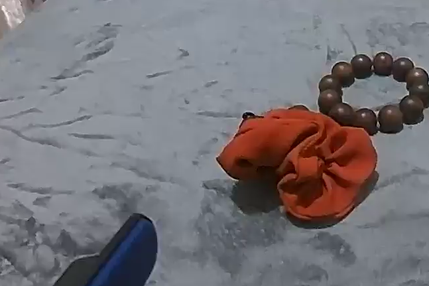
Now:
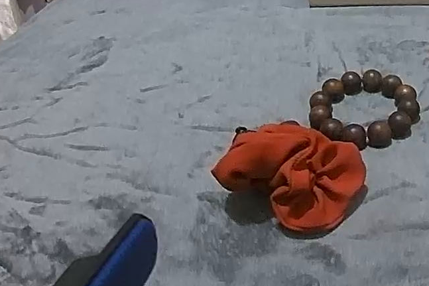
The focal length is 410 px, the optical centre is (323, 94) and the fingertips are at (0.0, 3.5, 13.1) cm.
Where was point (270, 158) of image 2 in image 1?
[276, 145]
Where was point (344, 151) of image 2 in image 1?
[354, 137]
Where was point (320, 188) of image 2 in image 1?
[329, 176]
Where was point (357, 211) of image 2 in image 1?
[367, 199]
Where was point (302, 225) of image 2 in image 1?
[310, 214]
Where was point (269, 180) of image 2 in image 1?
[276, 167]
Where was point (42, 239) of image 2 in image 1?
[46, 230]
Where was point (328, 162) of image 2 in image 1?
[337, 148]
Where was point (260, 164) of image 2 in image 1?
[266, 152]
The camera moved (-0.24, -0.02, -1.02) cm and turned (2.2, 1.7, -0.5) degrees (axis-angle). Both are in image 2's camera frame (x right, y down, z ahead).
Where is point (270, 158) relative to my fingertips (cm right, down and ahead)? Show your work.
In image 1: (276, 145)
Lens distortion: small
Corrected for the turn = (276, 145) rotated by (-2.2, -1.7, 0.5) degrees = (263, 161)
Shift in x = 263 - 270 = -7 px, too small to triangulate
Estimated depth ≈ 23.8 cm
Right of the camera = (x - centre x) · depth / focal length = (270 - 323) · 23.8 / 410 = -3.1 cm
Down from the camera = (y - centre y) · depth / focal length = (158 - 94) · 23.8 / 410 = 3.7 cm
Offset = (right, down, depth) - fingertips = (-3.1, 3.7, 23.8) - (0.0, 3.5, 13.1) = (-3.1, 0.2, 10.7) cm
Is that point where the fingertips would close? no
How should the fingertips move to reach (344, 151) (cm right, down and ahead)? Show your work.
In image 1: (354, 137)
Lens distortion: small
Corrected for the turn = (354, 137) rotated by (-2.2, -1.7, 0.5) degrees = (341, 153)
Shift in x = 341 - 344 = -3 px, too small to triangulate
Estimated depth ≈ 26.8 cm
Right of the camera = (x - centre x) · depth / focal length = (344 - 323) · 26.8 / 410 = 1.4 cm
Down from the camera = (y - centre y) · depth / focal length = (151 - 94) · 26.8 / 410 = 3.7 cm
Offset = (right, down, depth) - fingertips = (1.4, 3.7, 26.8) - (0.0, 3.5, 13.1) = (1.4, 0.2, 13.7) cm
Is that point where the fingertips would close? no
